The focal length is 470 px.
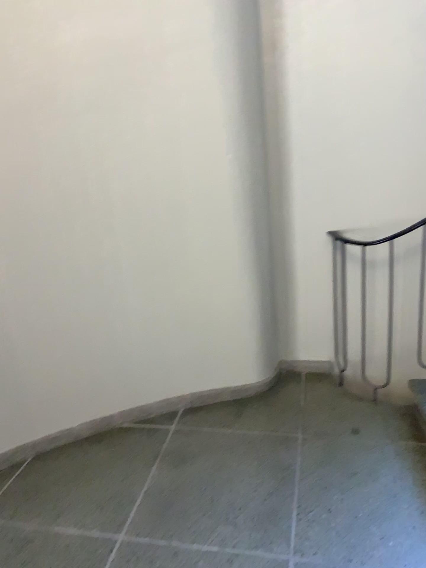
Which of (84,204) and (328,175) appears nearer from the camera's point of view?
(84,204)

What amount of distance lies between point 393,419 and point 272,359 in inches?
31.6

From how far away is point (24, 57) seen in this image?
2047 mm

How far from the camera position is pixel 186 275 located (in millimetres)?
2551

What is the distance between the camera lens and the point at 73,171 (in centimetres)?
224

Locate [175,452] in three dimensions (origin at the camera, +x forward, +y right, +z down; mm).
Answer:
(2367, -184, 875)

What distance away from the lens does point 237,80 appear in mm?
2346

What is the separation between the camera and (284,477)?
2141 mm

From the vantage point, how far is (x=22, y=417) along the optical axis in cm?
242

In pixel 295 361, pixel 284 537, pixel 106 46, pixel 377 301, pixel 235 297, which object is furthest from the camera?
pixel 295 361

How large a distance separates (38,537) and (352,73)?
8.59 feet

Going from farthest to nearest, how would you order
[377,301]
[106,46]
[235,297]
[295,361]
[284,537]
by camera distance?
[295,361], [377,301], [235,297], [106,46], [284,537]

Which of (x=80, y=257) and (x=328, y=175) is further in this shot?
(x=328, y=175)

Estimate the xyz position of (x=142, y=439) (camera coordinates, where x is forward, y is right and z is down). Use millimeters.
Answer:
(2500, -370, 854)

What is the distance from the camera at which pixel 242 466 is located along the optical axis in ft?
7.32

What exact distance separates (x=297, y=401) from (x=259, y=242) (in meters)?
0.95

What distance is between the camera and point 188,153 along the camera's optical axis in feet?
7.77

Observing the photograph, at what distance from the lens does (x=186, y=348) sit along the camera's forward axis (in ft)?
8.80

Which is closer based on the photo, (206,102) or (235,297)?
(206,102)

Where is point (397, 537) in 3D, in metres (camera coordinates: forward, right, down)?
(1.80, 0.70, 0.98)

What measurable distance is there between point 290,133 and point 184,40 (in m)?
0.76

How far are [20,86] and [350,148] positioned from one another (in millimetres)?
1675

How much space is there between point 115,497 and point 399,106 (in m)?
2.37
